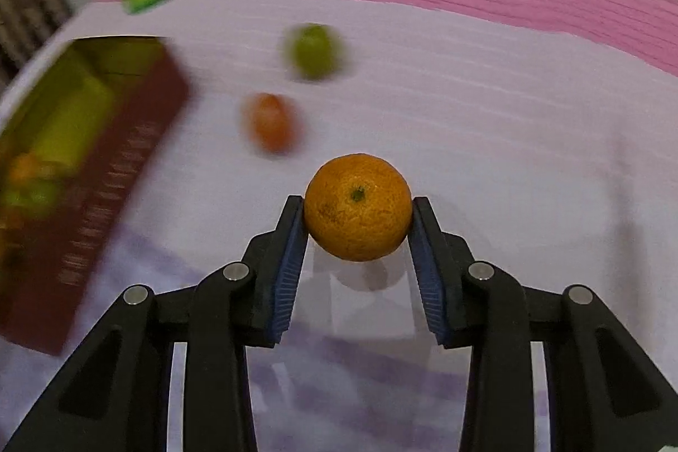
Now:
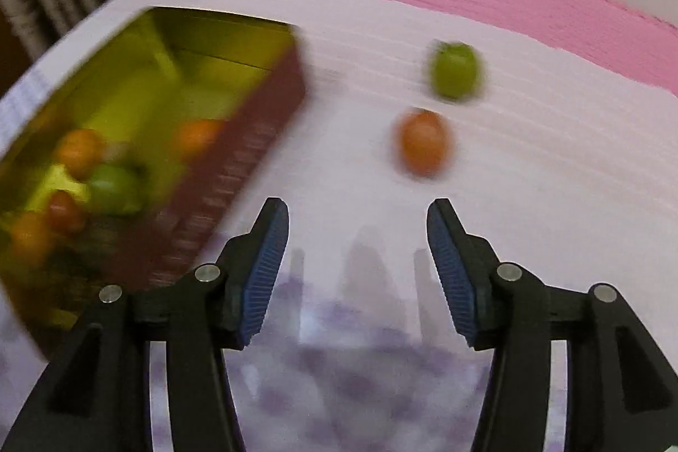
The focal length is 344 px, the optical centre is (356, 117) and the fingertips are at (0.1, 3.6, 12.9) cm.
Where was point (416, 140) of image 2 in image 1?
[264, 124]
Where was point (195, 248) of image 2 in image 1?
[100, 236]
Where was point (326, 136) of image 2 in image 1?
[202, 129]
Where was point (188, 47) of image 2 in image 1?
[110, 69]
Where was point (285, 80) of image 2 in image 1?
[161, 85]
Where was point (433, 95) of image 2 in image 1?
[295, 78]
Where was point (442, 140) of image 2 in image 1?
[286, 120]
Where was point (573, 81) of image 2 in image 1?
[451, 40]
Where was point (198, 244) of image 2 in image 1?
[103, 232]
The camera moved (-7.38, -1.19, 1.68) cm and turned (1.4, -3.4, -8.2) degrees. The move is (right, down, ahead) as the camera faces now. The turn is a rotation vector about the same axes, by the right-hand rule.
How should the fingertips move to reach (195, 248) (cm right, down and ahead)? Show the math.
Same point in image 1: (100, 236)
Lens distortion: too large to triangulate
Estimated depth ≈ 14.8 cm
Right of the camera ≈ -8.0 cm
Down from the camera ≈ 6.5 cm
From the fingertips = (right, down, depth) - fingertips = (-8.0, 6.5, 14.8) - (0.1, 3.6, 12.9) = (-8.1, 2.9, 1.9) cm
Between the fingers? no
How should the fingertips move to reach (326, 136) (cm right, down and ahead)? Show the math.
Same point in image 1: (202, 129)
Lens distortion: too large to triangulate
Estimated depth ≈ 20.4 cm
Right of the camera = (x - centre x) * depth / focal length = (326 - 356) * 20.4 / 344 = -1.8 cm
Down from the camera = (y - centre y) * depth / focal length = (136 - 117) * 20.4 / 344 = 1.1 cm
From the fingertips = (right, down, depth) - fingertips = (-1.8, 1.1, 20.4) - (0.1, 3.6, 12.9) = (-1.9, -2.5, 7.5) cm
Between the fingers? no
